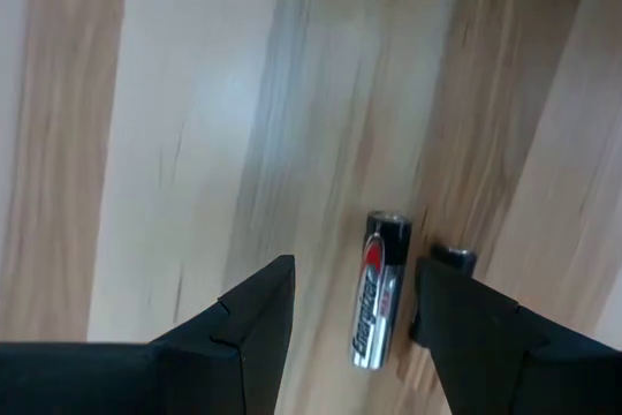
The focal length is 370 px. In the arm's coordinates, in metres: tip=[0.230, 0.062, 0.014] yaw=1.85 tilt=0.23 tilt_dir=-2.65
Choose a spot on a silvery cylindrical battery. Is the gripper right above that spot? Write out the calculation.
Silvery cylindrical battery: at (387, 225)
Where the gripper would land: (356, 269)
Gap right in the image ≈ 0.009 m
Gap up in the image ≈ 0.015 m
Image right, in the arm's axes = (cos(yaw), sin(yaw)) = (cos(1.85), sin(1.85)) = (-0.276, 0.961)
Image up, in the arm's axes = (-sin(yaw), cos(yaw)) = (-0.961, -0.276)
Move = gap right × image right + gap up × image up = 0.009 × (-0.276, 0.961) + 0.015 × (-0.961, -0.276) = (-0.017, 0.005) m
New position = tip + move = (0.230, 0.062) + (-0.017, 0.005) = (0.213, 0.067) m
Distance to move = √((-0.017)² + 0.005²) = 0.018 m
Lined up (within 0.02 m)? 0.018 < 0.02, so yes
